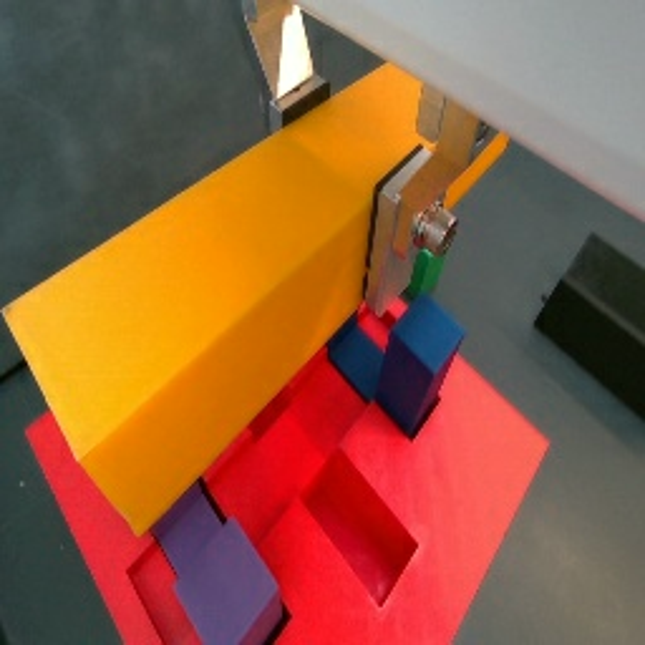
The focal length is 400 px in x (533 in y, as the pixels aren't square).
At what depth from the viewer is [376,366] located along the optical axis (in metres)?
0.280

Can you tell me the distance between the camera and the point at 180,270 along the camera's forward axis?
9.3 centimetres

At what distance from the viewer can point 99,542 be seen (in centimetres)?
21.0

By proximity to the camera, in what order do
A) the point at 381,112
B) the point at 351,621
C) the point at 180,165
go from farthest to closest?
the point at 180,165 → the point at 351,621 → the point at 381,112

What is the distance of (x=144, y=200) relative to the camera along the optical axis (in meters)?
0.356

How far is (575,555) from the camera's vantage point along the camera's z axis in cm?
27.0

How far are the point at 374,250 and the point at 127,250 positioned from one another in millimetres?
68

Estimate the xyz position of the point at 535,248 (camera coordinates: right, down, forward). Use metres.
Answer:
(0.231, -0.061, 0.410)

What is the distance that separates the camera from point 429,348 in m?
0.210

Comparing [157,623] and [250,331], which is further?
[157,623]

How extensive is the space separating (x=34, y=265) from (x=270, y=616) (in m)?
0.284

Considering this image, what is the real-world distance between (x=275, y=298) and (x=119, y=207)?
1.010ft

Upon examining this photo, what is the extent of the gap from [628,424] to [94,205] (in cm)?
46.6

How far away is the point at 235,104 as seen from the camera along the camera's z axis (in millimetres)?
398

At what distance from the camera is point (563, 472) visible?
29.7 cm

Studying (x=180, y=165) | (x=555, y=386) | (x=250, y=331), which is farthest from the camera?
(x=180, y=165)

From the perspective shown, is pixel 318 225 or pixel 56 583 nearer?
pixel 318 225

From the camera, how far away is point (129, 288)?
0.295ft

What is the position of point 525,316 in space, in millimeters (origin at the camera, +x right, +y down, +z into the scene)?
(197, -6, 367)

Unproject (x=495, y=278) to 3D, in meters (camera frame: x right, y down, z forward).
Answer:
(0.177, -0.035, 0.387)

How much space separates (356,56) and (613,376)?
378 mm

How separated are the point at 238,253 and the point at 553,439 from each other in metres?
0.308

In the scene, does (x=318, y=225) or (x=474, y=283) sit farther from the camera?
(x=474, y=283)
